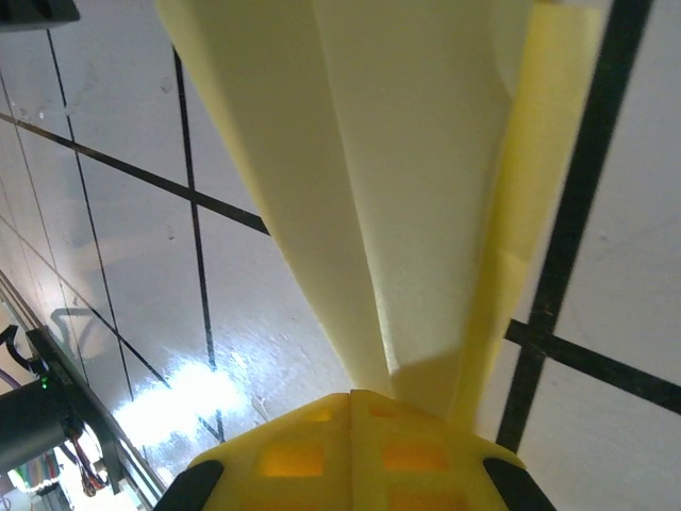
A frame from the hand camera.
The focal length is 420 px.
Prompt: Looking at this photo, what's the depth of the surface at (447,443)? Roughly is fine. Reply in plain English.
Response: Judging by eye, the surface at (447,443) is 7 cm from the camera.

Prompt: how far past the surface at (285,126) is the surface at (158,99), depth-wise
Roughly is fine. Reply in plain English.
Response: Depth-wise, the surface at (158,99) exceeds the surface at (285,126) by 3 cm.

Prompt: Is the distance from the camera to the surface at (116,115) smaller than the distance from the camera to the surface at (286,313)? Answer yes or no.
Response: No.

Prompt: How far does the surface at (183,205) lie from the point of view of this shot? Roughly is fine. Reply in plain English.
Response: The depth at the surface at (183,205) is 13 cm.

